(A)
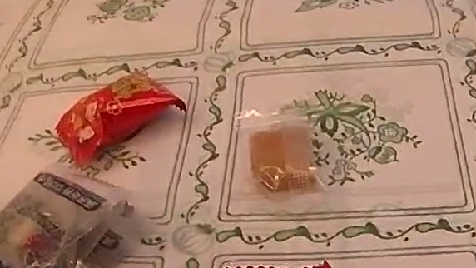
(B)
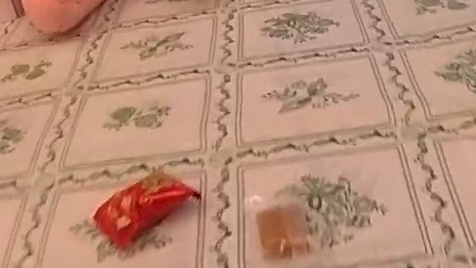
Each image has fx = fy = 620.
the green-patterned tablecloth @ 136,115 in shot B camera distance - 35.9 centimeters
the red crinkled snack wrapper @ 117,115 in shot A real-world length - 4.6 centimeters
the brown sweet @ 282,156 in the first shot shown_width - 2.1 centimeters
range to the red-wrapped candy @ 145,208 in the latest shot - 28.6 centimeters
